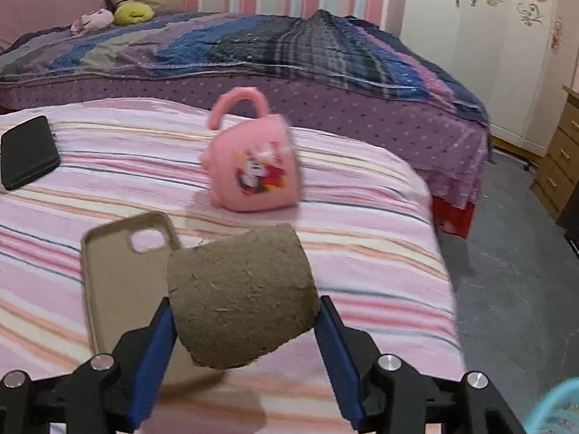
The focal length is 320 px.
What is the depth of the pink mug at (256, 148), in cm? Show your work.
Actual size ≈ 7.3 cm
Edge pixels: (201, 162), (292, 139)
Size in the image = sqrt((292 - 201)^2 + (162 - 139)^2) = 94 px
Depth = focal length * actual size / size in the image = 320 * 7.3 / 94 = 24.9 cm
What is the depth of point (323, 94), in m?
0.72
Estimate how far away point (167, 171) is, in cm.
30.7
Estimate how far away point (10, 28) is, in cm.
114.3
